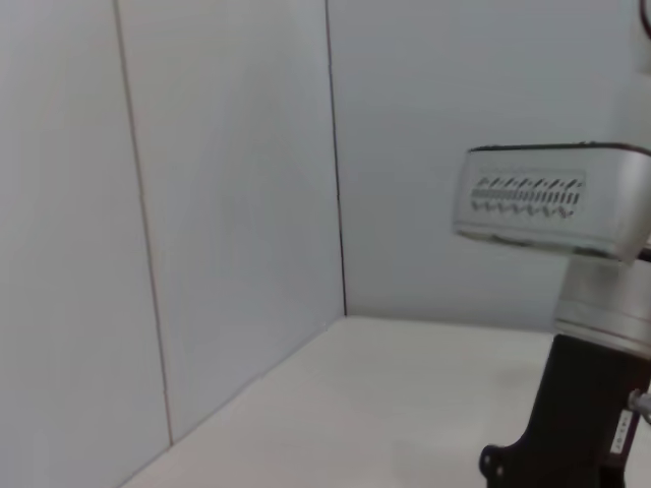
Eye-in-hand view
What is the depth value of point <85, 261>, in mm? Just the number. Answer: 441
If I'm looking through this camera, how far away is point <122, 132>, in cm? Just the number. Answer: 46.9
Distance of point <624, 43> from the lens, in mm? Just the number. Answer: 716
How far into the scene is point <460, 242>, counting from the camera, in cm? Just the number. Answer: 80.9
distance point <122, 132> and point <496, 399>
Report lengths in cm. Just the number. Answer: 42.1
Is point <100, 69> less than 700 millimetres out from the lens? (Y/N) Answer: Y
